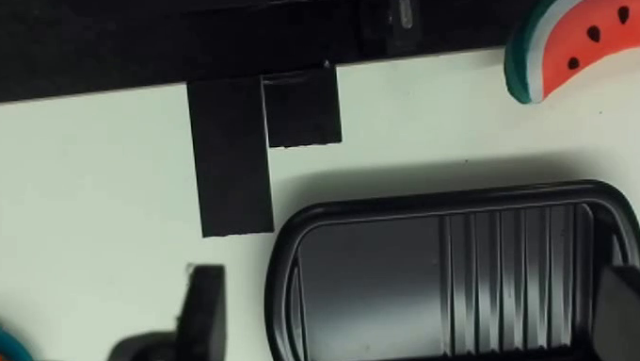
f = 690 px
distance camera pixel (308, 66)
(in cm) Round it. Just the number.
46
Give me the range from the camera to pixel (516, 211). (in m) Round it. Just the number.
0.48
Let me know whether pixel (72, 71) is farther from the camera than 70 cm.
yes
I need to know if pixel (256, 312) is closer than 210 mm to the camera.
no
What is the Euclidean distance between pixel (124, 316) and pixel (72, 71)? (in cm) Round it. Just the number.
80
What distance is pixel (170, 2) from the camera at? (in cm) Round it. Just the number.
43
